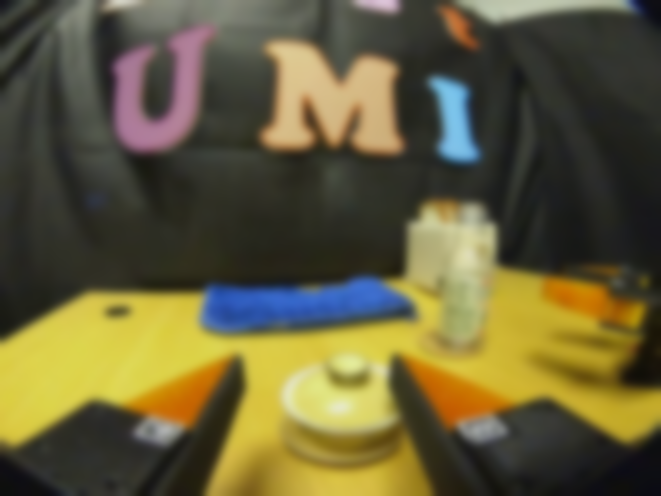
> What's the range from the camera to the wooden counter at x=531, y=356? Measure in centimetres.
about 27.3 cm
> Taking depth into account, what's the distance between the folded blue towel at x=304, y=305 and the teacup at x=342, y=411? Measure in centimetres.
about 30.0 cm
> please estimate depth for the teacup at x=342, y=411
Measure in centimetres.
about 14.3 cm
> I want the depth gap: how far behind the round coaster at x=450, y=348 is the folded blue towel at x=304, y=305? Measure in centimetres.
about 11.6 cm
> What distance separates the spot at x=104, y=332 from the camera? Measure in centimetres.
about 32.4 cm
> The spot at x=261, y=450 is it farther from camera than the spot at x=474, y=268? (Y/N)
N
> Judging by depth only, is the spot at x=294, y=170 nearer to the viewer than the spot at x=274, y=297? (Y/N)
N
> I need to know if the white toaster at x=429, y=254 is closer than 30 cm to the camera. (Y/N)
N
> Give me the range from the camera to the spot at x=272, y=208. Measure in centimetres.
about 61.3 cm
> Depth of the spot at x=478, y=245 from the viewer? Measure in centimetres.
about 31.1 cm
